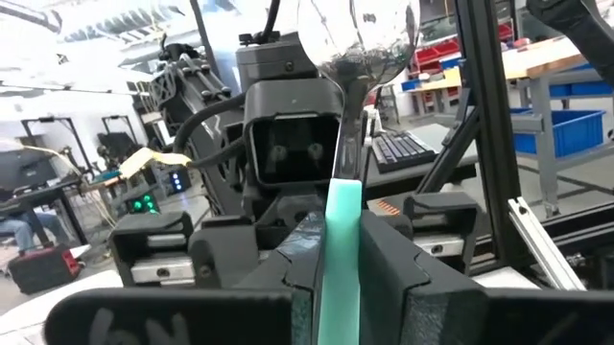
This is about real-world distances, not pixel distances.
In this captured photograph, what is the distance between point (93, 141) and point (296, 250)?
5148 mm

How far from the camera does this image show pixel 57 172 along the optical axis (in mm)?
3599

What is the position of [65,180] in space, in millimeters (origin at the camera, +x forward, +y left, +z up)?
(3582, 2838, -66)

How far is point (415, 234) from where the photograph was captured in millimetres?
167

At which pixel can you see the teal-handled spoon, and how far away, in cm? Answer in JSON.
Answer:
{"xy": [344, 182], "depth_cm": 10.2}

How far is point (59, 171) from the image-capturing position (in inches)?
142.61

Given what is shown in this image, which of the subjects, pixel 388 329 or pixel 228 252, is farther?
pixel 228 252

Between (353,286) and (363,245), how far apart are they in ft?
0.051

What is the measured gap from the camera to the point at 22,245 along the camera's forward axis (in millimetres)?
3160

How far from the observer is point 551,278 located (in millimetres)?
358

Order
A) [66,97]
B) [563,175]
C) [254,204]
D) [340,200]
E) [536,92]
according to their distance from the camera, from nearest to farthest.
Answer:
[340,200] < [254,204] < [536,92] < [563,175] < [66,97]

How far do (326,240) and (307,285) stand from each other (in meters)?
0.039

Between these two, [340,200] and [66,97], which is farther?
[66,97]

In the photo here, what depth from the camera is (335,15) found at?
0.320 ft

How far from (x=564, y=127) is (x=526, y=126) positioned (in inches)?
7.70

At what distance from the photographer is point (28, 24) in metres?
4.144

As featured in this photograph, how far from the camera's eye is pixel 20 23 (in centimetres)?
411.3

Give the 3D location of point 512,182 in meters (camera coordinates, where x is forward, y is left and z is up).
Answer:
(0.399, -0.263, -0.010)
